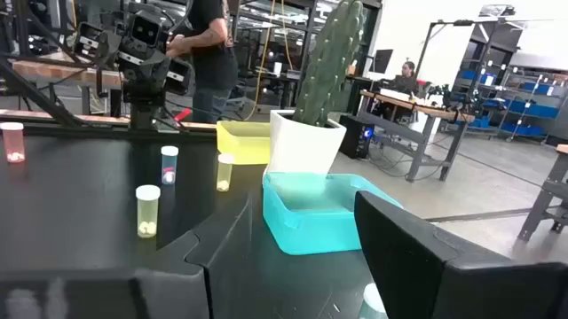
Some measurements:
Distance of the point at 485,164 from the lens?
A. 4.27 m
B. 1.26 m
C. 1.89 m
D. 2.84 m

A. 4.27 m

What distance separates the point at 220,151 from the camera?
A. 1.20 m
B. 0.67 m

B. 0.67 m

i need the depth for the point at 565,125
A. 4.87 m
B. 2.43 m

A. 4.87 m

Of the point at 548,198 and the point at 334,62, which is a longer way from the camera?
A. the point at 334,62
B. the point at 548,198

B. the point at 548,198

Along the viewing direction, how far away is the point at 449,32?
A. 1.89 m
B. 3.71 m

B. 3.71 m

